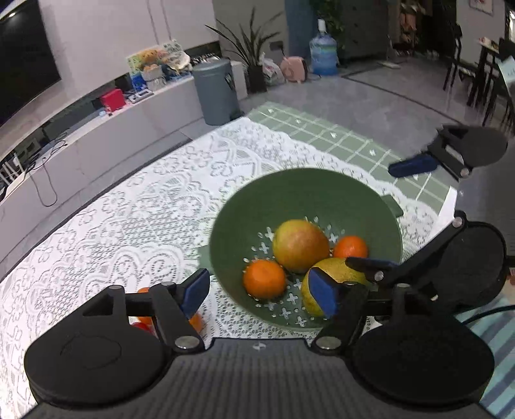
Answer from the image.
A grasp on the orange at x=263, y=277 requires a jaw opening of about 5 cm.
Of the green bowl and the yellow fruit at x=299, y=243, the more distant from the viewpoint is the green bowl.
